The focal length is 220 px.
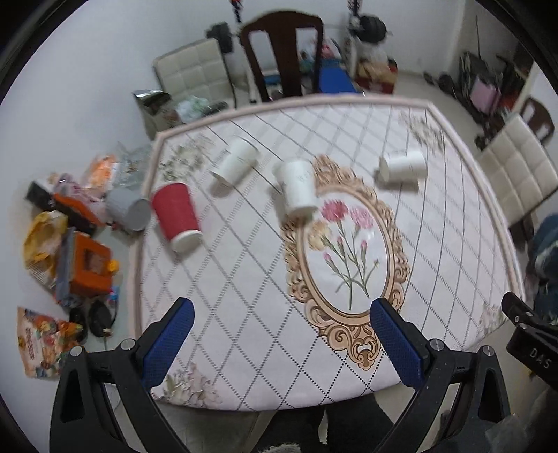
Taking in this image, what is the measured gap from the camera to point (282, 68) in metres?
0.854

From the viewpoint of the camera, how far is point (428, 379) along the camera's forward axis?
4.9 centimetres

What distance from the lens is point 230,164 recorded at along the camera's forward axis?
37.7 cm

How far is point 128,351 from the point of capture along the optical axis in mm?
61

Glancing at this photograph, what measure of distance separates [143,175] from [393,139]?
644 mm

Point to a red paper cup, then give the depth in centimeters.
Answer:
[176, 215], 33.4 centimeters

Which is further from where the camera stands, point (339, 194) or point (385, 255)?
point (339, 194)

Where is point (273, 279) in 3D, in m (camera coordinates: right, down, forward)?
(-0.011, 0.071, 0.341)

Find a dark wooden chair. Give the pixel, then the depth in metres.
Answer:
[284,52], 0.780 metres

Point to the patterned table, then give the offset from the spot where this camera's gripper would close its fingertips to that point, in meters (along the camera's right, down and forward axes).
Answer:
(244, 279), offset (-0.059, 0.038, 0.216)

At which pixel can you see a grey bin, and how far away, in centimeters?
[129,209], 34.8 centimeters

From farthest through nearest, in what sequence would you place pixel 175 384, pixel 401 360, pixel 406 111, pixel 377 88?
1. pixel 377 88
2. pixel 406 111
3. pixel 175 384
4. pixel 401 360

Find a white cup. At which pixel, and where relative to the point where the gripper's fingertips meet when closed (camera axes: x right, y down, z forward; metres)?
[298,191], offset (0.028, -0.106, 0.204)

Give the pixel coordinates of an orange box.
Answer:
(87, 261)

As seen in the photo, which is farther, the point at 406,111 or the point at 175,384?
the point at 406,111

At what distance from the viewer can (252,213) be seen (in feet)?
1.281

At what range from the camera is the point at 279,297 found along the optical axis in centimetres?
32.9

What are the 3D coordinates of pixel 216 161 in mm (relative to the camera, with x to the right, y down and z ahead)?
(-148, -170, 453)

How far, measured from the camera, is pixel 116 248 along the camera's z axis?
0.406 metres

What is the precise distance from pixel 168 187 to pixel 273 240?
21.2 cm

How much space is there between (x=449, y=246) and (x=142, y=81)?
1.374 m

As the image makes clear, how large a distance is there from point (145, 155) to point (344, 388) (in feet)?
2.299

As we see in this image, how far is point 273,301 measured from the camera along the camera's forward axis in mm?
328
